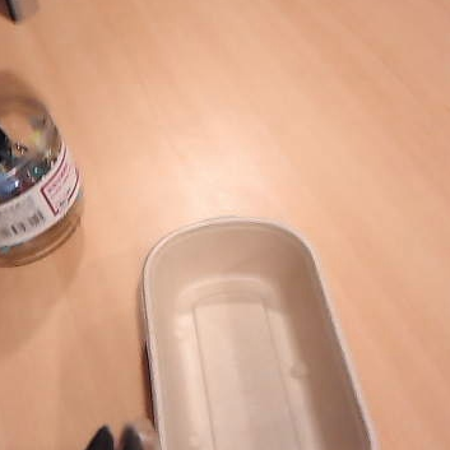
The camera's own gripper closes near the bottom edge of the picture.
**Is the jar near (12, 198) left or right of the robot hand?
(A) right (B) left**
(B)

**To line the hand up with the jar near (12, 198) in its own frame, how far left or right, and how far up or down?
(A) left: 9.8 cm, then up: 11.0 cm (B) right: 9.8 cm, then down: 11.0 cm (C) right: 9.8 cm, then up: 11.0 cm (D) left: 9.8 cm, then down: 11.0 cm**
(D)

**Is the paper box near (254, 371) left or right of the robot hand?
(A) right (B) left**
(A)

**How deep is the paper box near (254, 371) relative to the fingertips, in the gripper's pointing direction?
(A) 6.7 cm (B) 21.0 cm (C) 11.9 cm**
(B)

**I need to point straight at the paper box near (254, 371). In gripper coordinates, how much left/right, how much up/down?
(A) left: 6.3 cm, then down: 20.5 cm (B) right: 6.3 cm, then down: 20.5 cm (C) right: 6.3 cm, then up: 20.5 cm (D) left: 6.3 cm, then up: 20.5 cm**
(B)

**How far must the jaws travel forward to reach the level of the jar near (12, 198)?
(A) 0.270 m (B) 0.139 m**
(A)

